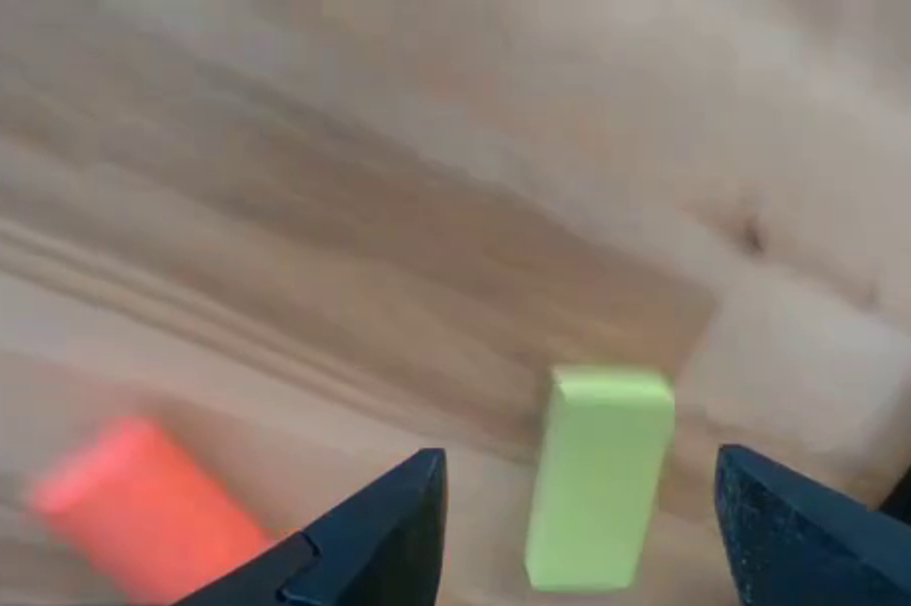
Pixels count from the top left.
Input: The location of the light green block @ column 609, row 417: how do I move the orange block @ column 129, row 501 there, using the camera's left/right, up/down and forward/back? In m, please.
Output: 0.114 m to the right; 0.019 m up; 0.009 m forward
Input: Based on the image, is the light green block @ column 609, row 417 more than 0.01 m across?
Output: Yep
